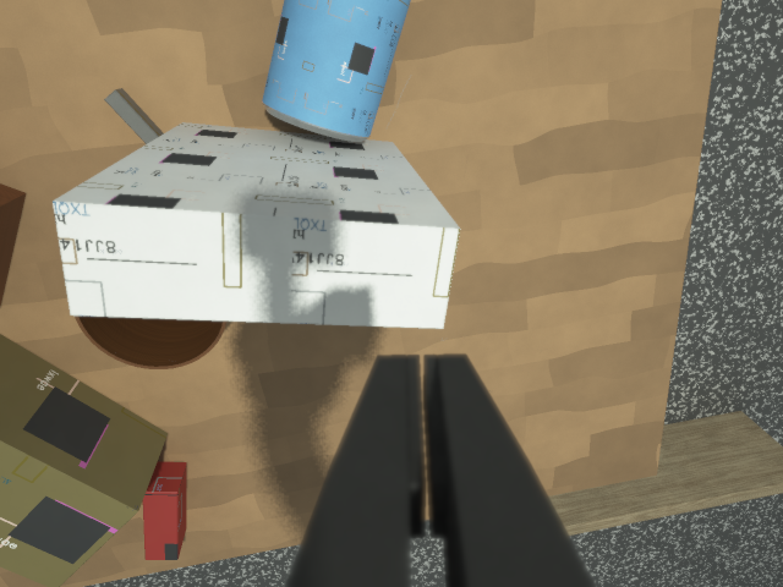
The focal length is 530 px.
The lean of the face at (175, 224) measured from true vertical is 90°.
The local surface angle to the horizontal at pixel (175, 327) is 88°.
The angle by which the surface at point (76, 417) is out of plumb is 0°.
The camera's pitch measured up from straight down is 26°.
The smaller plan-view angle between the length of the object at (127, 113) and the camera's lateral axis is 54°.
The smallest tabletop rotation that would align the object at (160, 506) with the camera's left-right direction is 81°.
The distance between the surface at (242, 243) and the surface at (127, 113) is 221 mm.
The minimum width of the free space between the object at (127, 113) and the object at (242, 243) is 5 mm.
